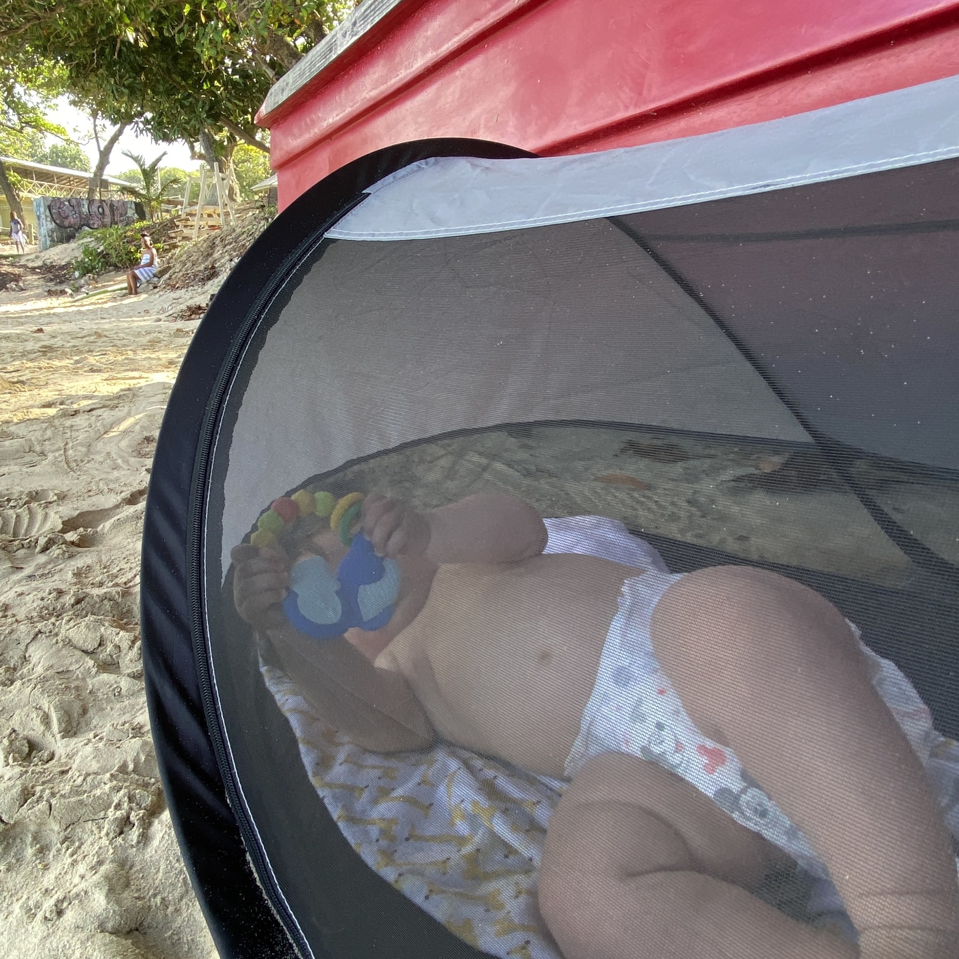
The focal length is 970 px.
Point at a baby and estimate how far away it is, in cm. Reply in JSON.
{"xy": [657, 821], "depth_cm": 49.2}
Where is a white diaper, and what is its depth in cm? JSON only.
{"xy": [676, 736], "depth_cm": 48.0}
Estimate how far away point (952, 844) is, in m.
0.39
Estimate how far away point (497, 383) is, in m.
0.69
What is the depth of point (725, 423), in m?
0.60
